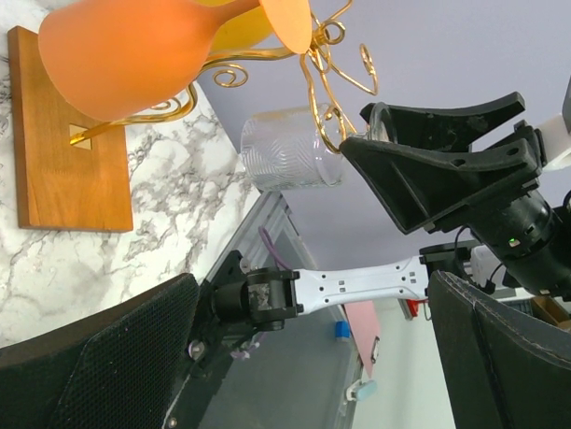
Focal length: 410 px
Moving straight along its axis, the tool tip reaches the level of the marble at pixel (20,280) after 135 mm.
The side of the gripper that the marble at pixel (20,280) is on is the left.
